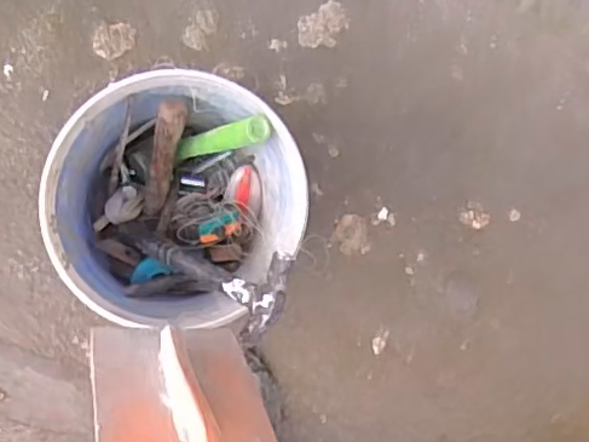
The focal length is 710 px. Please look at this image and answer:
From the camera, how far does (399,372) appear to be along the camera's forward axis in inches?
46.03

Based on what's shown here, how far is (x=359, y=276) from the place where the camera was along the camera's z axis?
3.790 feet

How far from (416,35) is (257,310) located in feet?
1.92

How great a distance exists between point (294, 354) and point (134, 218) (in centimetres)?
34.1

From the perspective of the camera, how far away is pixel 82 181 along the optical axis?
93.2 cm

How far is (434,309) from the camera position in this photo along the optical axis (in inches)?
46.27

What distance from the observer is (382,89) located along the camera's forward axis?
1.16 meters

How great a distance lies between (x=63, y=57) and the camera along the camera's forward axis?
107.4 centimetres

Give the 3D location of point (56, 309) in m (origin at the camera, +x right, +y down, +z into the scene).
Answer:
(-0.374, 0.138, 1.072)

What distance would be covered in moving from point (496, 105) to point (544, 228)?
209 mm

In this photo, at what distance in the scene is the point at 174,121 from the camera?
0.86 m

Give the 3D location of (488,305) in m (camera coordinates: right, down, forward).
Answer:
(0.302, 0.137, 1.188)

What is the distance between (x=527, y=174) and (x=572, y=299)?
0.21 m

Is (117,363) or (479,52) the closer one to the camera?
(117,363)

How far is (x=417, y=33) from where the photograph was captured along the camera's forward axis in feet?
3.78

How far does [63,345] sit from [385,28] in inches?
27.63

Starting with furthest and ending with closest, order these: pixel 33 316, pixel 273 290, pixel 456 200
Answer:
pixel 456 200 → pixel 33 316 → pixel 273 290

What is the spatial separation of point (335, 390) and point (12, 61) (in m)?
0.72

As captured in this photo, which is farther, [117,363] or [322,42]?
[322,42]

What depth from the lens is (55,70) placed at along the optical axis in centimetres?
107.3

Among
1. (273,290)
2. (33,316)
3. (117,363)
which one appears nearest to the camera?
(117,363)

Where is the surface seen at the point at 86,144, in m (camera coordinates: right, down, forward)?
(-0.260, -0.096, 0.871)
